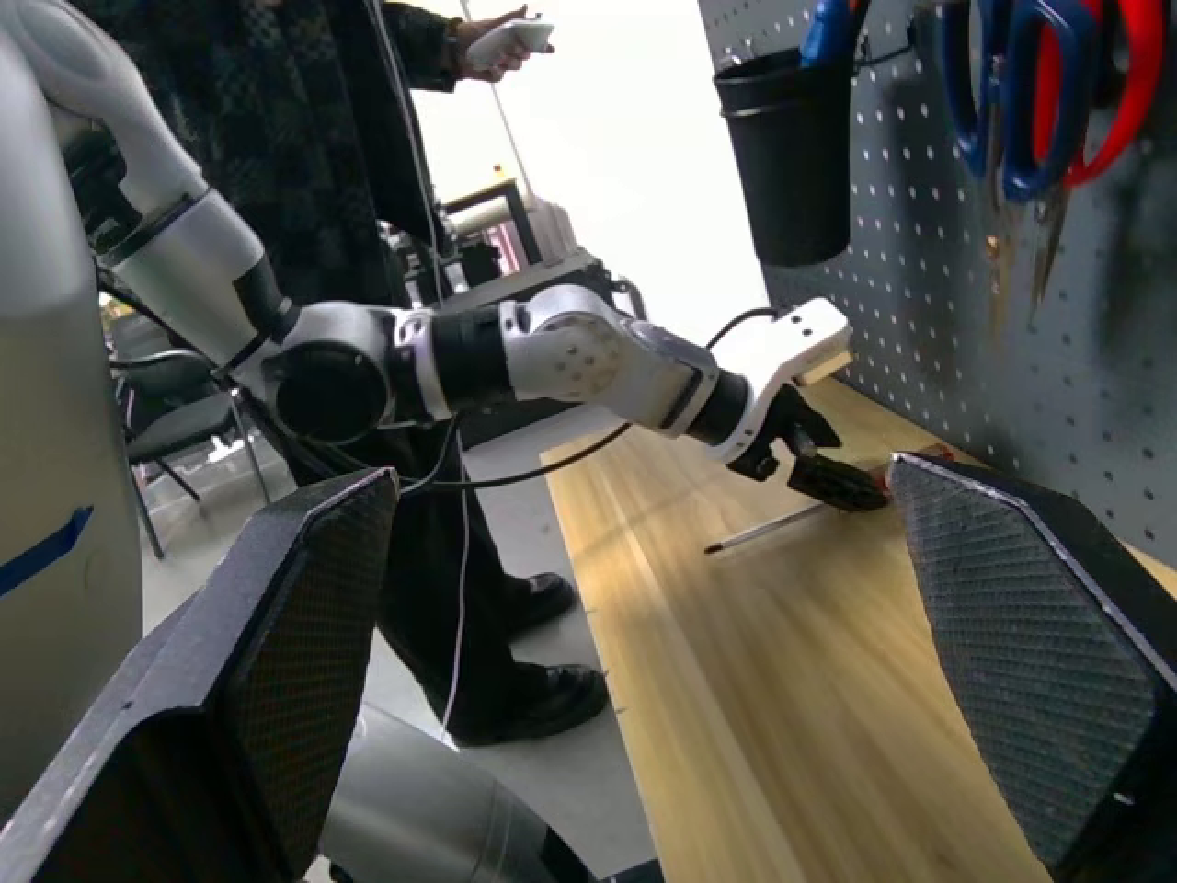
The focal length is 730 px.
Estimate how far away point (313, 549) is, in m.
0.07
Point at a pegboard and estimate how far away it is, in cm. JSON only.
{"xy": [1063, 403], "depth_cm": 38.9}
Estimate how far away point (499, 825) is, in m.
0.46
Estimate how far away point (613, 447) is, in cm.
71.0
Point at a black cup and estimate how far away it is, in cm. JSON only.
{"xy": [786, 111], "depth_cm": 41.1}
